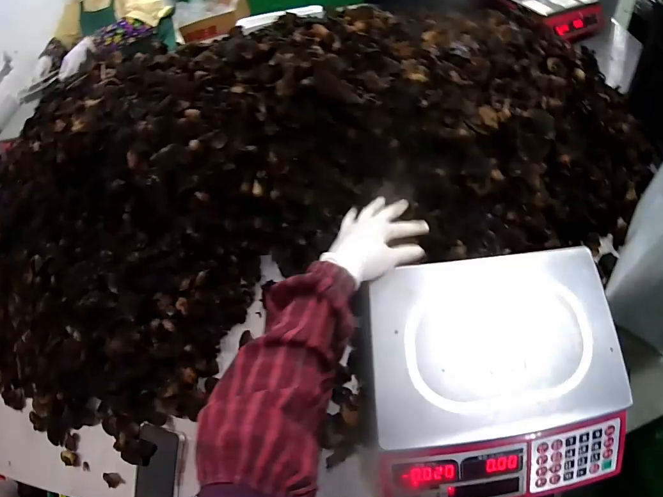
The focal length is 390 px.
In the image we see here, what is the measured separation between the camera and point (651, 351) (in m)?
0.434

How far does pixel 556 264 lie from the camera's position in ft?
1.429

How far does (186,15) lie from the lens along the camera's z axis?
1926mm

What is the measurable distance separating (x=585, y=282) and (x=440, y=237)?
0.217 metres

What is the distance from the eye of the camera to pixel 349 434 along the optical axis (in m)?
0.480

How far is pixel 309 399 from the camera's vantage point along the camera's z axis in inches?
13.54

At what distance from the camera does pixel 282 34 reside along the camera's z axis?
1.926 ft

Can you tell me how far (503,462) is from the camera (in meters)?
0.370

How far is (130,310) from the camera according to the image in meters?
0.577

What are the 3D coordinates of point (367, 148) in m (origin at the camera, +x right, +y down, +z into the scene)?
(0.052, -0.150, 0.579)

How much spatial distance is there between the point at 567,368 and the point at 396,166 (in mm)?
360

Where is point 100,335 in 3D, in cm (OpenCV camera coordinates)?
(-39.4, 14.8, 57.1)

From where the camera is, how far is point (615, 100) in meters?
0.590

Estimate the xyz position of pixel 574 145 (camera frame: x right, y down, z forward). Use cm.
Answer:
(39.5, -17.0, 54.1)
